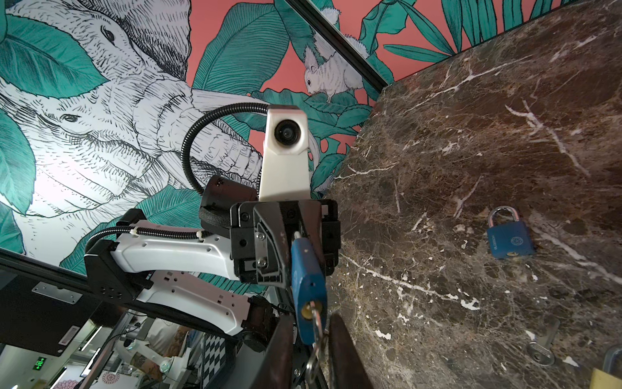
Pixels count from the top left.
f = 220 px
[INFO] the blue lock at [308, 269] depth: 9.9 cm.
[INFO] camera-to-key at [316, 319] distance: 9.5 cm.
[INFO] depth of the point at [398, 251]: 39.4 cm.
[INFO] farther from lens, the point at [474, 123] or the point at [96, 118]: The point at [96, 118].
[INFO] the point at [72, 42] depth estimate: 54.4 cm.
